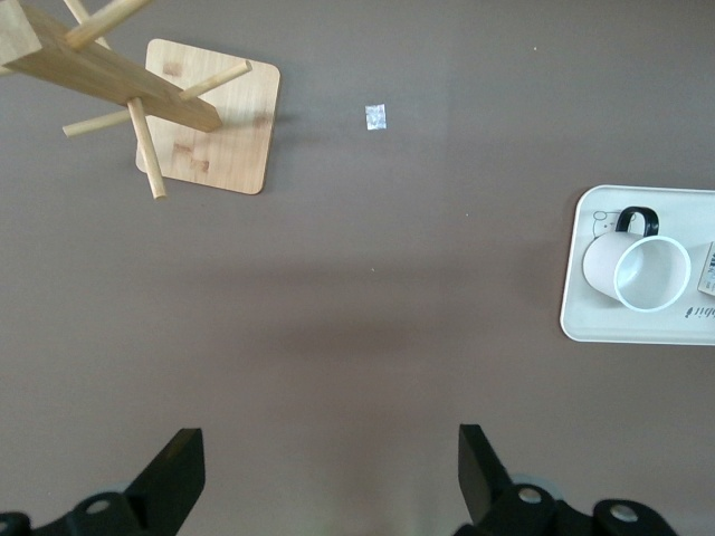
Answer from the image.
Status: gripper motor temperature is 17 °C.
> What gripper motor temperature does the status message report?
17 °C
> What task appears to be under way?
Possibly moving the mug between the tray and the wooden stand
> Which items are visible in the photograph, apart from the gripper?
A wooden peg stand, a white mug with a black handle, a white tray, a small pale square and part of a small box
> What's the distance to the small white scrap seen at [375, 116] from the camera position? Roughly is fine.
approximately 55 cm
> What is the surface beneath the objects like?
A plain, smooth grey-brown surface
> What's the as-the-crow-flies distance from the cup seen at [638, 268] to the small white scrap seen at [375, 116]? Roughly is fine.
approximately 42 cm
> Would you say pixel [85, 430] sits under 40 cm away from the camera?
no
